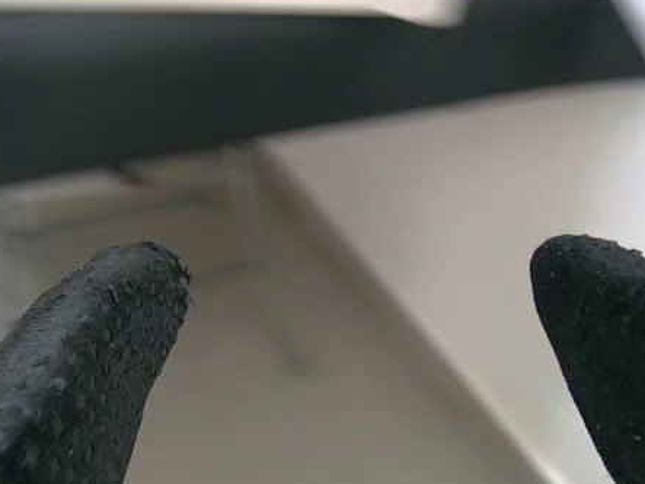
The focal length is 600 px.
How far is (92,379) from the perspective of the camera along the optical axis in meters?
0.068

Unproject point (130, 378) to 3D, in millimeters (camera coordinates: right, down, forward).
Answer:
(-26, 18, 79)

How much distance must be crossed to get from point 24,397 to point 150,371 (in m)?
0.029

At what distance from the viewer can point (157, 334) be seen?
0.292 feet

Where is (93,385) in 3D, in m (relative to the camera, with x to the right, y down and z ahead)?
(-0.027, 0.017, 0.068)

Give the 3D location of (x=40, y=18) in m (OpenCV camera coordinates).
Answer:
(-0.170, -0.134, 0.341)

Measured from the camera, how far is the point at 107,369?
0.235 feet

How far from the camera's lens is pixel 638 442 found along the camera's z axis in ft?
0.244

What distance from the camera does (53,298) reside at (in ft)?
0.240

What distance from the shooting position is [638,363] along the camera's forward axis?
0.075 metres

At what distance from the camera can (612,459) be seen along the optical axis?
0.260 feet

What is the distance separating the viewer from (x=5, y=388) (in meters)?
0.059

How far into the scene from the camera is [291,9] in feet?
1.343

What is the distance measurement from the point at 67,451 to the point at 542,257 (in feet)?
0.248
